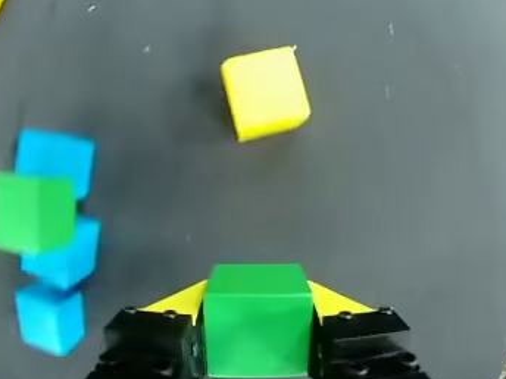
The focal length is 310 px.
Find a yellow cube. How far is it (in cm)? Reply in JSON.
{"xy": [264, 84], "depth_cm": 12.1}
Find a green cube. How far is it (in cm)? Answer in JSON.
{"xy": [28, 209], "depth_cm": 8.9}
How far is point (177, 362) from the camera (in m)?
0.060
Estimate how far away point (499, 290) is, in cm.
15.4
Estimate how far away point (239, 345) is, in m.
0.079
